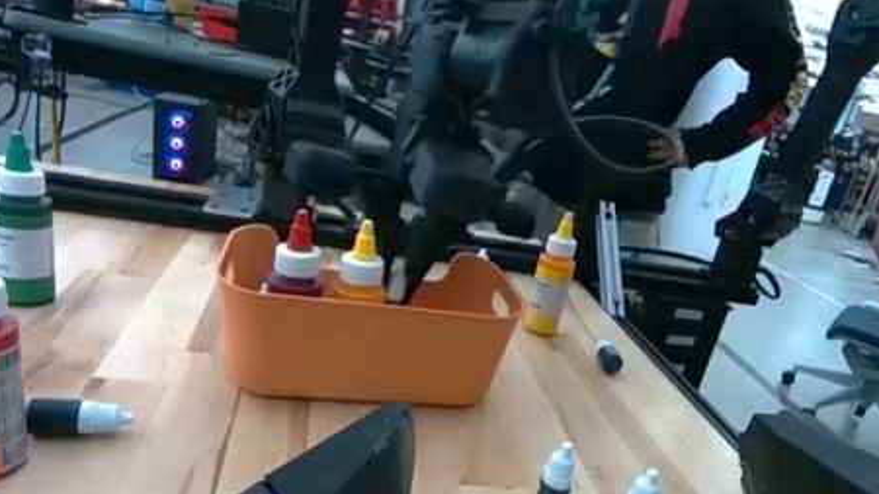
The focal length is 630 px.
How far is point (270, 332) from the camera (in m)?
0.403
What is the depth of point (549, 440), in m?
0.469
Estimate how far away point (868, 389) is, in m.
2.172
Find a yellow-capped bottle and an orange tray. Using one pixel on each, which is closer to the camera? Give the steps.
Yellow-capped bottle: pixel (553, 274), depth ≈ 63.4 cm
Orange tray: pixel (315, 348), depth ≈ 41.6 cm
Comparison: 41.6 < 63.4
Answer: orange tray
